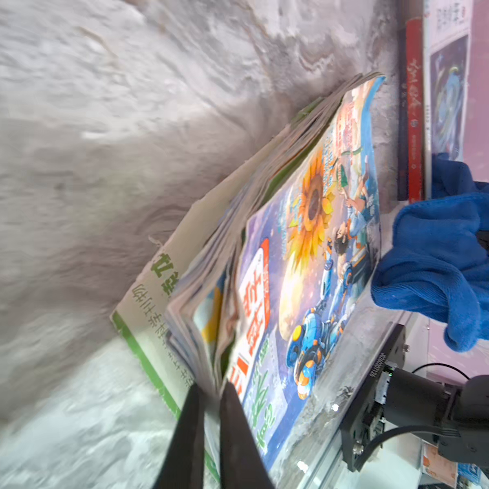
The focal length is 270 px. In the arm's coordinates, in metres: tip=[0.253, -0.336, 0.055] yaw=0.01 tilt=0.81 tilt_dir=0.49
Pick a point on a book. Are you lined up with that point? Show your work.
Book: pixel (440, 38)
Spot straight below the gripper: (157, 353)
Offset right in the picture ≈ 0.350 m
Offset up in the picture ≈ 0.231 m
Picture right, in the arm's axes = (cos(yaw), sin(yaw)) = (cos(0.01), sin(0.01)) = (1.000, 0.010)
Picture up, in the arm's axes = (-sin(yaw), cos(yaw)) = (-0.010, 1.000)
Move = offset right × picture right + offset up × picture up = 0.350 × (1.000, 0.010) + 0.231 × (-0.010, 1.000) = (0.348, 0.235) m
Target = tip + move = (0.253, -0.336) + (0.348, 0.235) = (0.601, -0.101) m
Length of the move = √(0.348² + 0.235²) = 0.420 m
Lined up (within 0.02 m)? 0.420 ≥ 0.02, so no
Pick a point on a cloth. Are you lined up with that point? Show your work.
Cloth: pixel (437, 277)
Spot straight below the gripper: (157, 353)
Offset right in the picture ≈ 0.218 m
Offset up in the picture ≈ 0.005 m
Picture right, in the arm's axes = (cos(yaw), sin(yaw)) = (cos(0.01), sin(0.01)) = (1.000, 0.010)
Picture up, in the arm's axes = (-sin(yaw), cos(yaw)) = (-0.010, 1.000)
Move = offset right × picture right + offset up × picture up = 0.218 × (1.000, 0.010) + 0.005 × (-0.010, 1.000) = (0.218, 0.007) m
Target = tip + move = (0.253, -0.336) + (0.218, 0.007) = (0.471, -0.329) m
Length of the move = √(0.218² + 0.007²) = 0.218 m
Lined up (within 0.02 m)? 0.218 ≥ 0.02, so no
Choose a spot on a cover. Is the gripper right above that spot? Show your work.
Cover: pixel (310, 255)
Spot straight below the gripper: (157, 353)
Offset right in the picture ≈ 0.093 m
Offset up in the picture ≈ 0.032 m
Picture right, in the arm's axes = (cos(yaw), sin(yaw)) = (cos(0.01), sin(0.01)) = (1.000, 0.010)
Picture up, in the arm's axes = (-sin(yaw), cos(yaw)) = (-0.010, 1.000)
Move = offset right × picture right + offset up × picture up = 0.093 × (1.000, 0.010) + 0.032 × (-0.010, 1.000) = (0.093, 0.033) m
Target = tip + move = (0.253, -0.336) + (0.093, 0.033) = (0.346, -0.303) m
Length of the move = √(0.093² + 0.033²) = 0.099 m
Lined up (within 0.02 m)? 0.099 ≥ 0.02, so no
